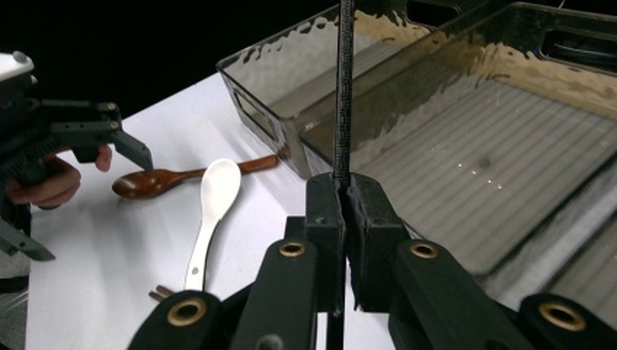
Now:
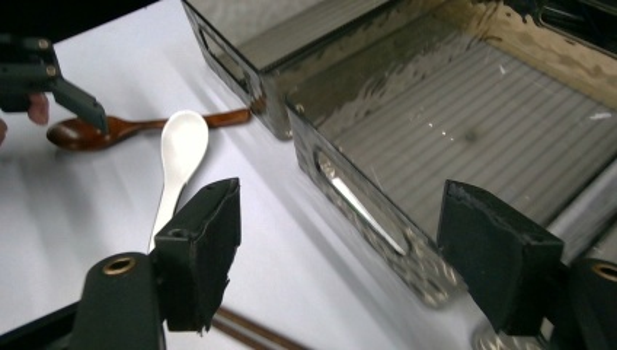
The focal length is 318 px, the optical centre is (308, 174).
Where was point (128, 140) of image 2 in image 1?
[176, 188]
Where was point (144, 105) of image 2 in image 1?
[190, 159]
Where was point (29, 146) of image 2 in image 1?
[98, 199]
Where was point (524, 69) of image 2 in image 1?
[535, 99]
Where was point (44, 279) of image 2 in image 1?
[100, 306]
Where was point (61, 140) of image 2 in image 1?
[123, 191]
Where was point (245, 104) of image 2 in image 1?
[273, 151]
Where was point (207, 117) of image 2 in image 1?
[240, 164]
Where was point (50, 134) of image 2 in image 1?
[114, 186]
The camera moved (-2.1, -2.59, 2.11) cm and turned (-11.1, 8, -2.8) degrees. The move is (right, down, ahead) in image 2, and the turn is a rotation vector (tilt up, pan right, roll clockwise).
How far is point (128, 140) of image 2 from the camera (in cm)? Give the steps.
Same point in image 1: (176, 188)
Lens distortion: small
Corrected for the turn = (176, 188) rotated by (11.1, -8, 2.8) degrees = (119, 116)
Parallax in y = 116 − 140 = -24 px
Pixels from centre = 116 − 174 = -58 px
Depth = (focal length × move down − pixels from centre × move ahead) / parallax = (318 × (-2.59) − (-58) × 2.11) / (-24) = (-823.62 − (-122.38)) / (-24) = -701.24 / (-24) = 29.2 cm
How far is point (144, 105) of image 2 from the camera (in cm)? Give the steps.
Same point in image 1: (190, 159)
Lens distortion: small
Corrected for the turn = (190, 159) rotated by (11.1, -8, 2.8) degrees = (134, 85)
Parallax in y = 85 − 105 = -20 px
Pixels from centre = 85 − 174 = -89 px
Depth = (focal length × move down − pixels from centre × move ahead) / parallax = (318 × (-2.59) − (-89) × 2.11) / (-20) = (-823.62 − (-187.79)) / (-20) = -635.83 / (-20) = 31.8 cm
